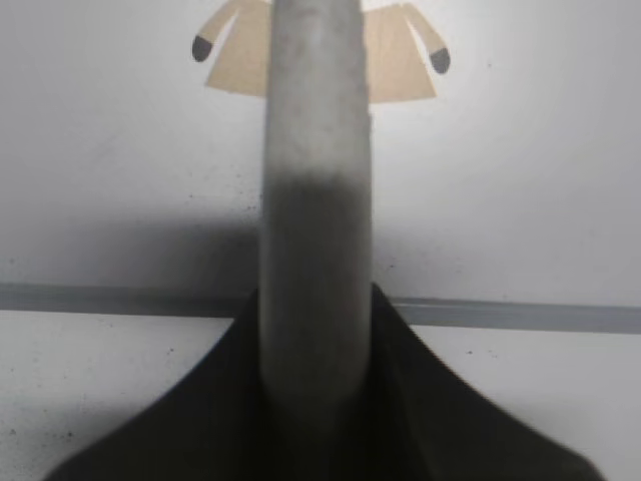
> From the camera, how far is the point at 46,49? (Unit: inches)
5.3 inches or so.
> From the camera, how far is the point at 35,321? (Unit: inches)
5.9 inches or so.
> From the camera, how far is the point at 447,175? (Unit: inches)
5.3 inches or so.
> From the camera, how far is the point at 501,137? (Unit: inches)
5.2 inches or so.
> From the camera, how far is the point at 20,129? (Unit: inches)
5.4 inches or so.
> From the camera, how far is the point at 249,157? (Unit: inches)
5.3 inches or so.
